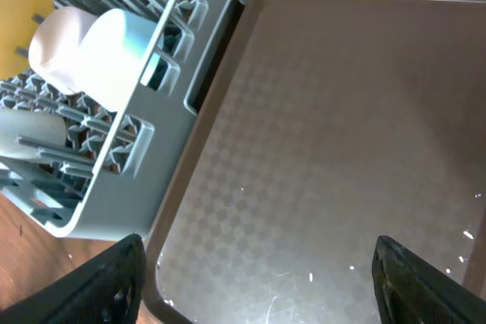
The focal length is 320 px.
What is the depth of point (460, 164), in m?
0.256
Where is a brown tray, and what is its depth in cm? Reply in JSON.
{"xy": [373, 114], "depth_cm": 29.6}
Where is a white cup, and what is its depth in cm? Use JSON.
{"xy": [2, 123], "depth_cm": 39.2}
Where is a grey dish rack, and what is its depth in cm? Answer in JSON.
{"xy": [92, 193], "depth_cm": 29.5}
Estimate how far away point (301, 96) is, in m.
0.332
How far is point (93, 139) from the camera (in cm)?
42.5
